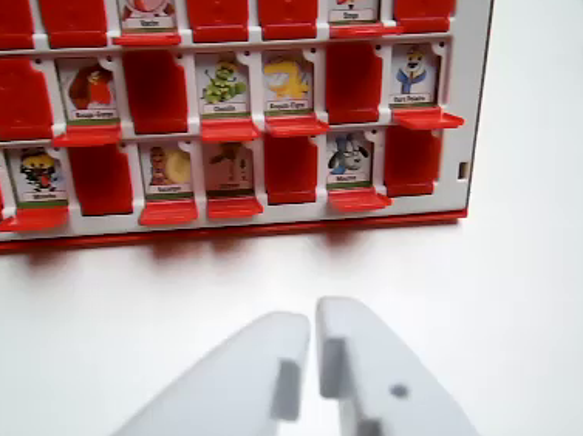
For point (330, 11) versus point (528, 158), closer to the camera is point (330, 11).
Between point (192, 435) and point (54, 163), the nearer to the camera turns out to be point (192, 435).
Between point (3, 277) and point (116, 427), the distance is 3.8in.
